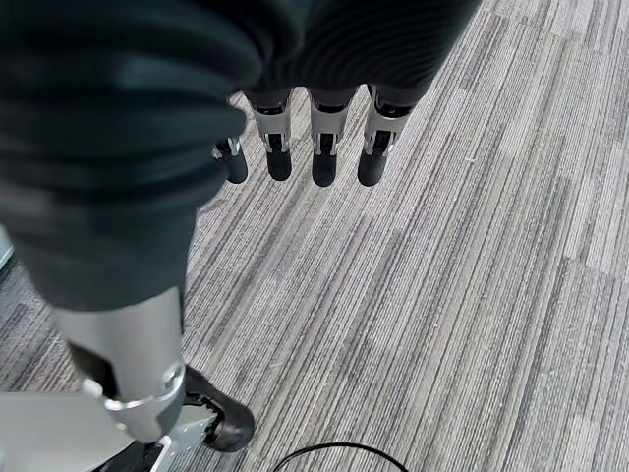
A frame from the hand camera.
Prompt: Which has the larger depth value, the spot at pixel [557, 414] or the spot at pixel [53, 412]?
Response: the spot at pixel [557, 414]

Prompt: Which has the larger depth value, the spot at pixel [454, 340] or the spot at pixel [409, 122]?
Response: the spot at pixel [409, 122]

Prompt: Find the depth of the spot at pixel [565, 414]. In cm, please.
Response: approx. 39.9 cm

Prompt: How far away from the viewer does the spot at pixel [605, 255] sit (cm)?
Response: approx. 45.6 cm

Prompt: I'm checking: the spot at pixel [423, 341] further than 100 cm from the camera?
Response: no

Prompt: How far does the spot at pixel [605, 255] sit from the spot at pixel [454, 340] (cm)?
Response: approx. 26.9 cm

